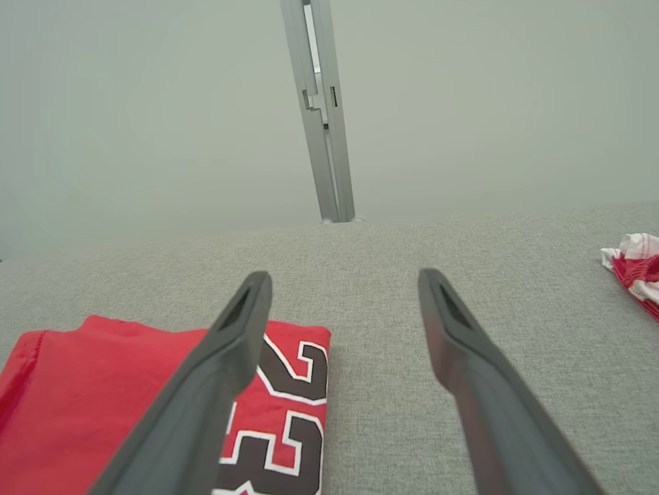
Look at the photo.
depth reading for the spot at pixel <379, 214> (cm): 77
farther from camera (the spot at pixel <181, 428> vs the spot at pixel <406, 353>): spot at pixel <406, 353>
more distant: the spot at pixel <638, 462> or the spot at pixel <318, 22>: spot at pixel <318, 22>
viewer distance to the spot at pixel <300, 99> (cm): 69
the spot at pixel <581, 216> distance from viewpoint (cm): 40
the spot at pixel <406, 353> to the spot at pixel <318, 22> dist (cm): 59
